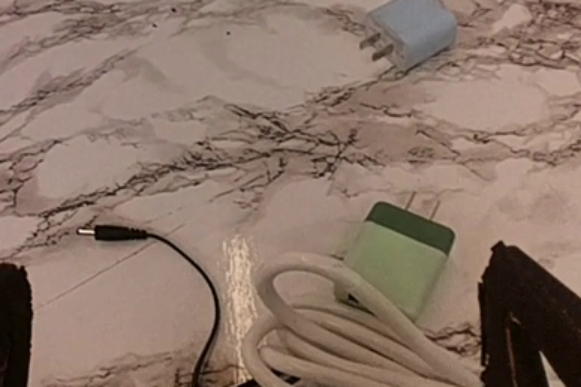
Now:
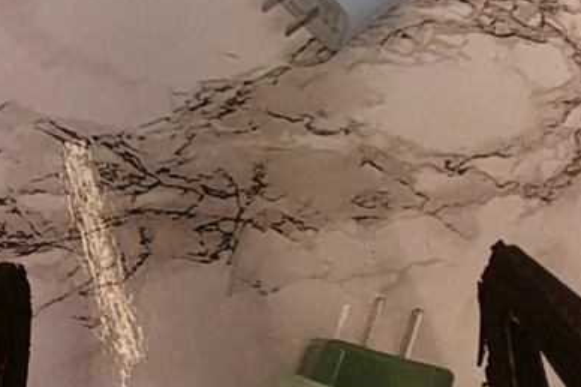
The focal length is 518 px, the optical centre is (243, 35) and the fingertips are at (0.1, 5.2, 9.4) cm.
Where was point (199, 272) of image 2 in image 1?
[311, 182]
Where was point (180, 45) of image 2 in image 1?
[312, 69]
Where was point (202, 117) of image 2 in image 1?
[322, 105]
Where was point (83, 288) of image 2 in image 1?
[242, 187]
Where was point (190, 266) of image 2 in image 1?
[307, 179]
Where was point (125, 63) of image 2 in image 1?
[279, 78]
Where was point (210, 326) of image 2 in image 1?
[314, 211]
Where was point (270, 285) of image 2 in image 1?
[352, 192]
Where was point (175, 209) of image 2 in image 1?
[301, 149]
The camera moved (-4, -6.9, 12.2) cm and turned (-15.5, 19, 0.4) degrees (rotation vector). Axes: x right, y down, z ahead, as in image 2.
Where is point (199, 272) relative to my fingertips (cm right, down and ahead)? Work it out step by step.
Match in image 1: (311, 182)
Lens distortion: large, but it mostly cancels out here
Without the rotation = (311, 182) rotated by (15.5, -19, -0.4) degrees = (138, 38)
Shift in y = 38 − 272 = -234 px
Pixels from centre = 38 − 35 = 3 px
Depth = (focal length × move down − pixels from centre × move ahead) ÷ shift = (518 × (-6.9) − 3 × 12.2) ÷ (-234) = (-3574.2 − 36.6) ÷ (-234) = -3610.8 ÷ (-234) = 15.4 cm
Right of the camera ≈ -1.4 cm
Down from the camera ≈ 7.6 cm
From the fingertips = (right, down, depth) − fingertips = (-1.4, 7.6, 15.4) − (0.1, 5.2, 9.4) = (-1.5, 2.4, 6.0) cm
If I closed now, would that point be between the fingertips? no
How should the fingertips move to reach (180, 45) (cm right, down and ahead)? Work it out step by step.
Match in image 1: (312, 69)
Lens distortion: small
Without the rotation = (312, 69) rotated by (15.5, -19, -0.4) degrees = (137, -74)
Shift in y = -74 − 45 = -119 px
Pixels from centre = -74 − 35 = -109 px
Depth = (focal length × move down − pixels from centre × move ahead) ÷ shift = (518 × (-6.9) − (-109) × 12.2) ÷ (-119) = (-3574.2 − (-1329.8)) ÷ (-119) = -2244.4 ÷ (-119) = 18.9 cm
Right of the camera = (x − centre x) × depth ÷ focal length = (180 − 243) × 18.9 ÷ 518 = -2.3 cm
Down from the camera = (y − centre y) × depth ÷ focal length = (45 − 35) × 18.9 ÷ 518 = 0.4 cm
From the fingertips = (right, down, depth) − fingertips = (-2.3, 0.4, 18.9) − (0.1, 5.2, 9.4) = (-2.4, -4.8, 9.5) cm
If I closed now, would that point be between the fingertips? no
